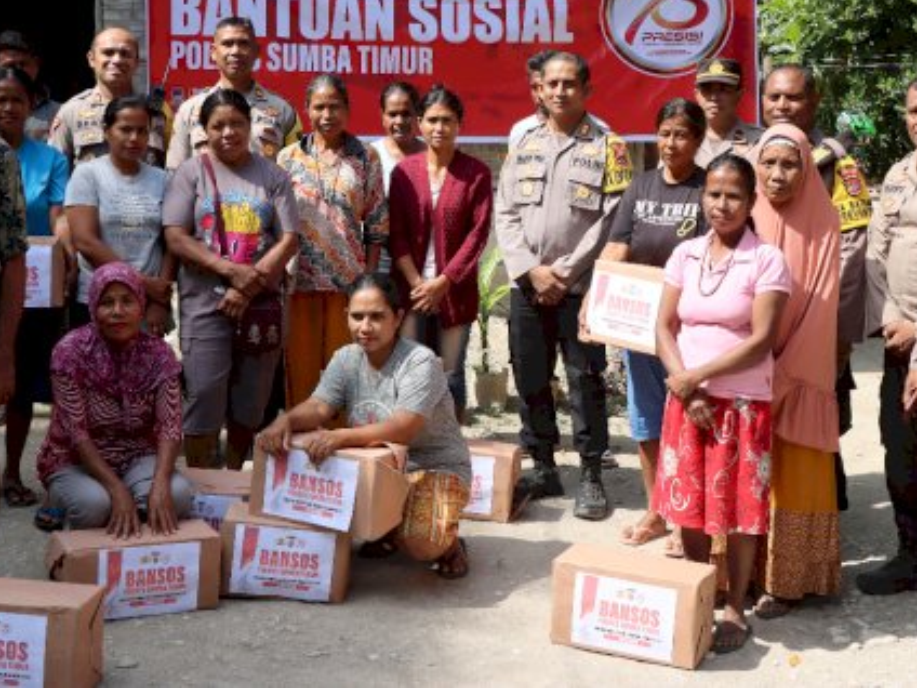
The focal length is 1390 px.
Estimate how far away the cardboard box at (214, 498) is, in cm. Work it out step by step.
Opposite edges: (184, 470), (252, 470)
Physical size ≈ 24.4 cm
Apparent size = 252 - 184 = 68 px
Depth = focal length · physical size / apparent size = 1390 · 24.4 / 68 = 498.8 cm
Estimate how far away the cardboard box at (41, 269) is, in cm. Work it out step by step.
Opposite edges: (44, 237), (44, 309)
Physical size ≈ 28.0 cm
Apparent size = 309 - 237 = 72 px
Depth = focal length · physical size / apparent size = 1390 · 28.0 / 72 = 540.6 cm
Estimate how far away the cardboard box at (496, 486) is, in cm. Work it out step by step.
Opposite edges: (496, 441), (490, 521)
Physical size ≈ 32.7 cm
Apparent size = √((496 - 490)² + (521 - 441)²) = 80 px
Depth = focal length · physical size / apparent size = 1390 · 32.7 / 80 = 568.2 cm
